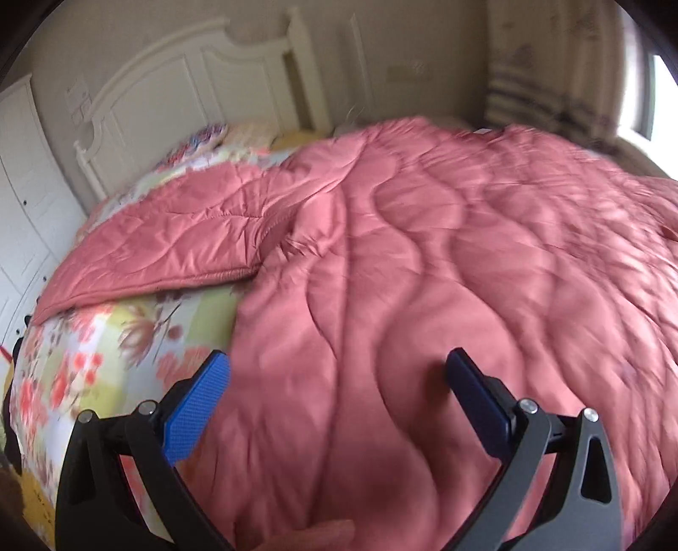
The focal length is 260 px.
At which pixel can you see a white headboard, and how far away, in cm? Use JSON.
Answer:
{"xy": [191, 85], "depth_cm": 75.0}

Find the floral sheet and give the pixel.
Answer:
[110, 360]

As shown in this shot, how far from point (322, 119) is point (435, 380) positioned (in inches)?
42.03

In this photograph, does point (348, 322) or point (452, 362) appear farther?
point (348, 322)

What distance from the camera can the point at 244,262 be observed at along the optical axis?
0.199 metres

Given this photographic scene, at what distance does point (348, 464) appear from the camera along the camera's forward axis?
95 mm

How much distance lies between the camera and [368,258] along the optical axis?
172mm

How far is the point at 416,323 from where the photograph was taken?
134 millimetres

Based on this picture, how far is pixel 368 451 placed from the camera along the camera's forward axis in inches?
3.83

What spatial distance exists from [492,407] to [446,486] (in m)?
0.047

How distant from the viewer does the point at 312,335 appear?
14.1cm

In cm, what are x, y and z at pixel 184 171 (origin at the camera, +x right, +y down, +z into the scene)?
(-24.4, -17.3, 33.7)

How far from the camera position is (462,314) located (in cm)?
13.2

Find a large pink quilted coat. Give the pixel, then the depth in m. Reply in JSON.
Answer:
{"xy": [424, 263], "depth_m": 0.163}

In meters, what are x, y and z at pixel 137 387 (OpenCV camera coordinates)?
(-0.161, 0.087, 0.151)

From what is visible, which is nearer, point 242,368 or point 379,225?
point 242,368

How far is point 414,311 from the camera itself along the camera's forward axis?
0.458 ft

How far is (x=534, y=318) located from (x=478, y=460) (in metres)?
0.087

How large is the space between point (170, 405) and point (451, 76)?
1.220m

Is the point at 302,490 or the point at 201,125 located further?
the point at 201,125
